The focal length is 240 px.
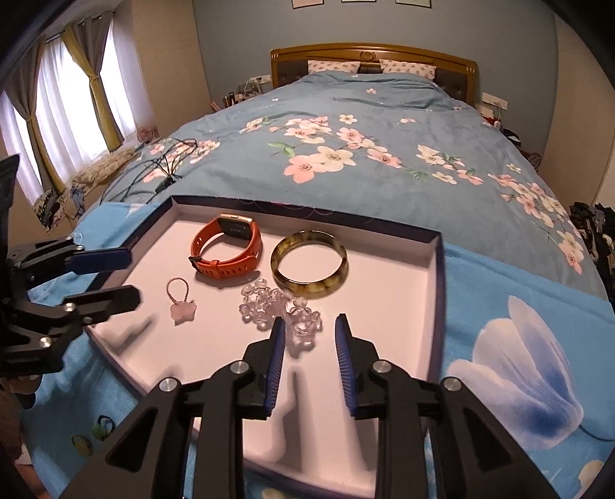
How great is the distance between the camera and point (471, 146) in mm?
603

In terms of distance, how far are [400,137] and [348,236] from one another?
629 mm

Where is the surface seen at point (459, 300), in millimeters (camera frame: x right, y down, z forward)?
(118, 27, 155)

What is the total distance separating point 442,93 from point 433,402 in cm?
184.8

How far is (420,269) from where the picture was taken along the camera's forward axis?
0.593 ft

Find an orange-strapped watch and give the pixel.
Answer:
[226, 253]

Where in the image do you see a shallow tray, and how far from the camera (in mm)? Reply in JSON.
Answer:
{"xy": [434, 269], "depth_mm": 163}

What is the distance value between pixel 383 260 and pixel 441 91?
176.1 cm

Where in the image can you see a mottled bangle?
[309,265]

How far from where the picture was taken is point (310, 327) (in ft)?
0.511

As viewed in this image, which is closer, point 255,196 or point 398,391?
point 398,391

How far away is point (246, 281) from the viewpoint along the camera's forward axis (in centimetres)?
18.9

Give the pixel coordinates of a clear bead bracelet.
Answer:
(278, 307)

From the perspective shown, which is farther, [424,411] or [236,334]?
[236,334]

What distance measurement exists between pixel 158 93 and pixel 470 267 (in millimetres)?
2733

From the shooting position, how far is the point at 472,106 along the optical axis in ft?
4.010

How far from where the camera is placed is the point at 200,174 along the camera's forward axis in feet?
1.513

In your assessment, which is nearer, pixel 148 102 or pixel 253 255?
pixel 253 255

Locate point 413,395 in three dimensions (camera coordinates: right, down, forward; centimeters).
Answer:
(3.3, 4.1, 6.1)

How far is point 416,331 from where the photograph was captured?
0.147m

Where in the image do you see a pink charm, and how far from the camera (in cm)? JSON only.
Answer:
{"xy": [180, 303], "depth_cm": 17.2}

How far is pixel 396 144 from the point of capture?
1.935 ft
